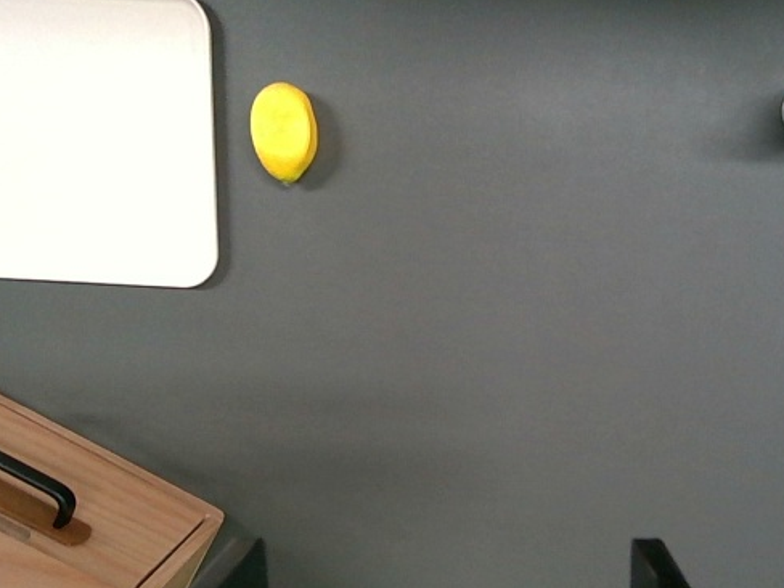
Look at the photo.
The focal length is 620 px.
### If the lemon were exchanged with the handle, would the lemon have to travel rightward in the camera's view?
No.

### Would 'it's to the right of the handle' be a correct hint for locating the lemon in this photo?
Yes.

